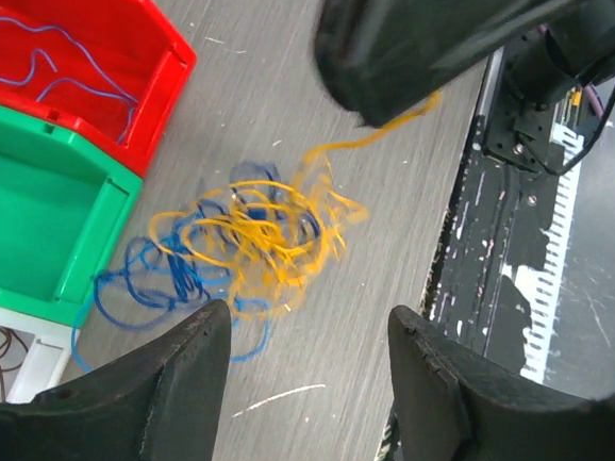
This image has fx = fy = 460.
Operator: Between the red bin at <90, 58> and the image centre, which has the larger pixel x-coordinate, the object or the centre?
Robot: The centre
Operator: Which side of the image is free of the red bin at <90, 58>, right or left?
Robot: Right
